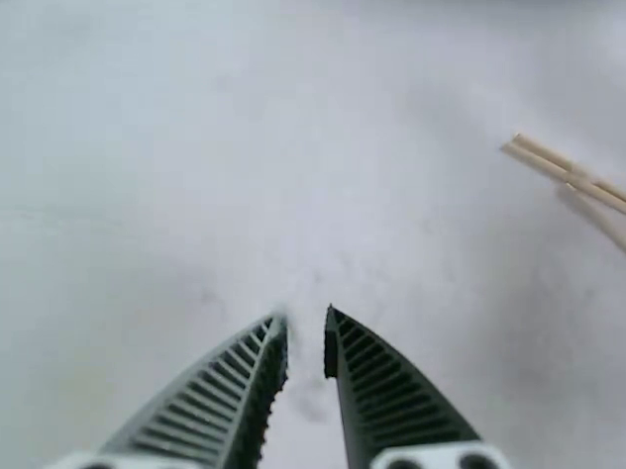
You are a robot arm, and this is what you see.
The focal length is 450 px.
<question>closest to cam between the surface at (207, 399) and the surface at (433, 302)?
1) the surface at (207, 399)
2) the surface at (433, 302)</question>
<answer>1)</answer>
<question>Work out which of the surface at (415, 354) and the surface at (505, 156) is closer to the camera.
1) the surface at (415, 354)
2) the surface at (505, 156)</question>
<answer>1)</answer>
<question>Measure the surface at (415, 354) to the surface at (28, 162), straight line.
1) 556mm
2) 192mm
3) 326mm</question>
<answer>3)</answer>
